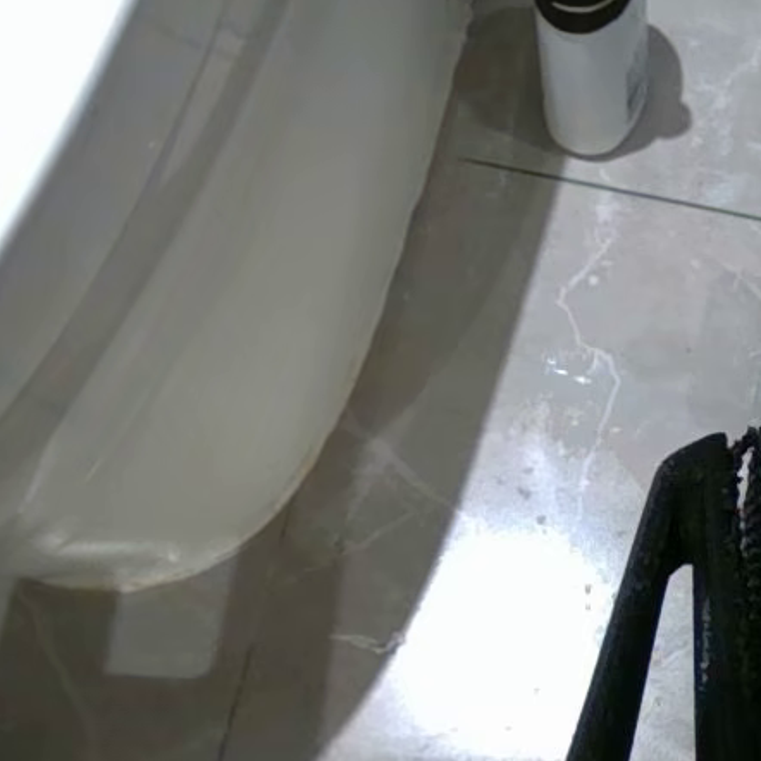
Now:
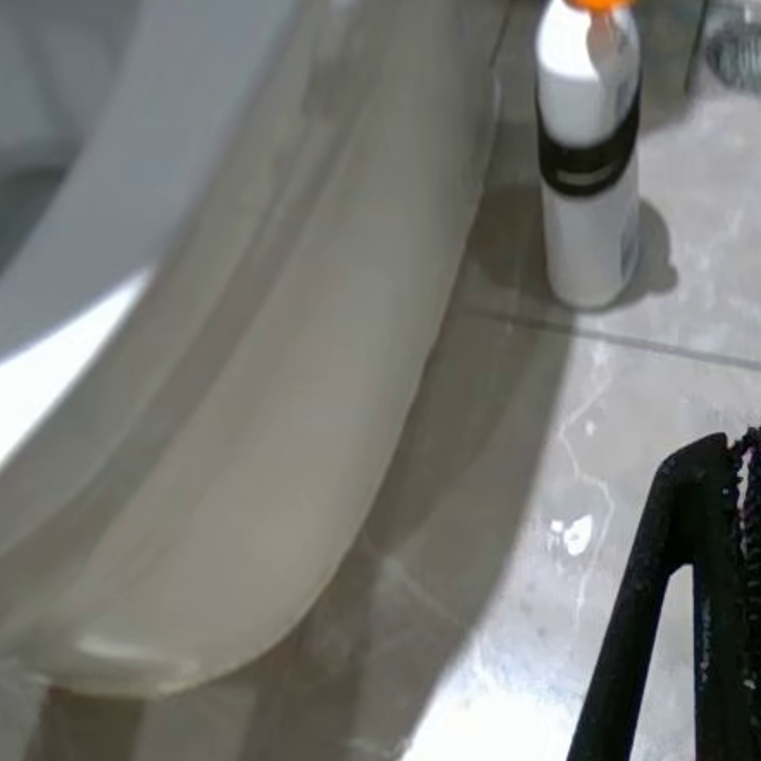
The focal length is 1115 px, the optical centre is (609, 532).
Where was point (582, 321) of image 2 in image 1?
[583, 169]
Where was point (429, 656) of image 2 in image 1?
[422, 545]
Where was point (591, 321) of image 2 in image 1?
[593, 169]
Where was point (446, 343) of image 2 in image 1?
[433, 196]
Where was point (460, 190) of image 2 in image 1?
[443, 17]
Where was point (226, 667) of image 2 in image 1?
[205, 559]
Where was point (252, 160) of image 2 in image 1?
[170, 13]
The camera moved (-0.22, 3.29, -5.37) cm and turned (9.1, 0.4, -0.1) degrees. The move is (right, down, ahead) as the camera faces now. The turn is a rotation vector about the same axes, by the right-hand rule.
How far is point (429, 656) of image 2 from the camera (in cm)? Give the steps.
Same point in image 1: (422, 545)
Lens distortion: small
Corrected for the turn = (422, 545) rotated by (-9.1, -0.4, 0.1) degrees = (411, 724)
Disparity in y = 724 - 656 = 68 px
Pixels from centre = 724 - 532 = 192 px
Depth = (focal length * move down - pixels from centre * move ahead) / disparity = (1115 * 3.29 - 192 * (-5.37)) / 68 = (3668.35 - (-1031.04)) / 68 = 4699.39 / 68 = 69.1 cm
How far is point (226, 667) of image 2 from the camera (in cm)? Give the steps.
Same point in image 1: (205, 559)
Lens distortion: small
Corrected for the turn = (205, 559) rotated by (-9.1, -0.4, 0.1) degrees = (189, 738)
Disparity in y = 738 - 667 = 71 px
Pixels from centre = 738 - 532 = 206 px
Depth = (focal length * move down - pixels from centre * move ahead) / disparity = (1115 * 3.29 - 206 * (-5.37)) / 71 = (3668.35 - (-1106.22)) / 71 = 4774.57 / 71 = 67.2 cm
